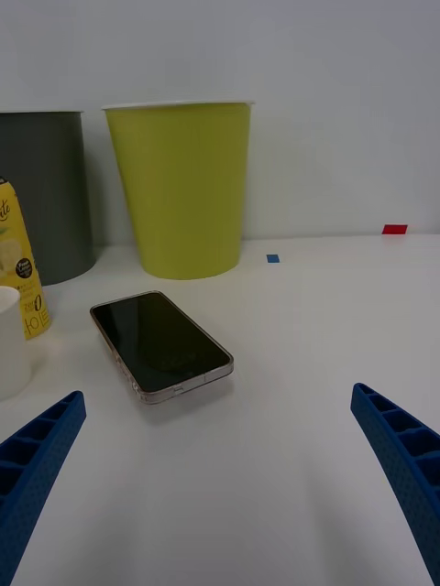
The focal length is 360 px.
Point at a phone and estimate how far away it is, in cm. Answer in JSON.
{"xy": [158, 349], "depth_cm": 30.2}
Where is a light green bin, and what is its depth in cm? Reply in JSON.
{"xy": [183, 184], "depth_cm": 45.7}
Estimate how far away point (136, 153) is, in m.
0.44
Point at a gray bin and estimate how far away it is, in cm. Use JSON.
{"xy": [45, 163], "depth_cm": 45.7}
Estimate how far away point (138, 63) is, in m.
0.54
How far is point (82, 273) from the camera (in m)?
0.56
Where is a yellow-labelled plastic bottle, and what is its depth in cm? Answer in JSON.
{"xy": [17, 265], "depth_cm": 36.0}
